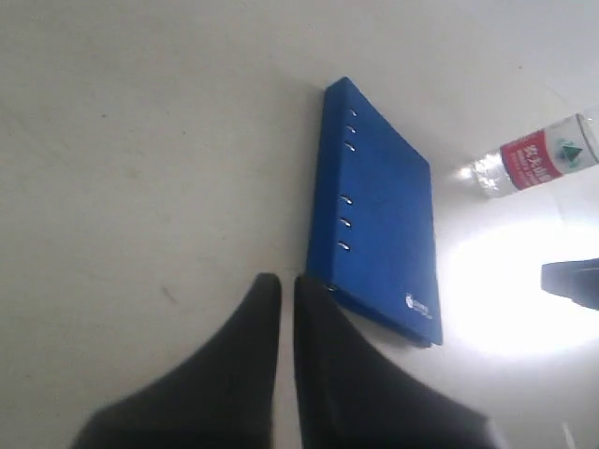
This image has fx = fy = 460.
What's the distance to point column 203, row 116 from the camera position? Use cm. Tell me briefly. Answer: Point column 203, row 116 lies at roughly 30 centimeters from the camera.
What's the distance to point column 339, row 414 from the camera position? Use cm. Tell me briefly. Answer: Point column 339, row 414 lies at roughly 6 centimeters from the camera.
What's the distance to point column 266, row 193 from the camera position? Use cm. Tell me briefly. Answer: Point column 266, row 193 lies at roughly 31 centimeters from the camera.
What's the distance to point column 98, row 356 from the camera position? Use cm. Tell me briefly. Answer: Point column 98, row 356 lies at roughly 20 centimeters from the camera.
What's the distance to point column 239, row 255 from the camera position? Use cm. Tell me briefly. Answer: Point column 239, row 255 lies at roughly 27 centimeters from the camera.
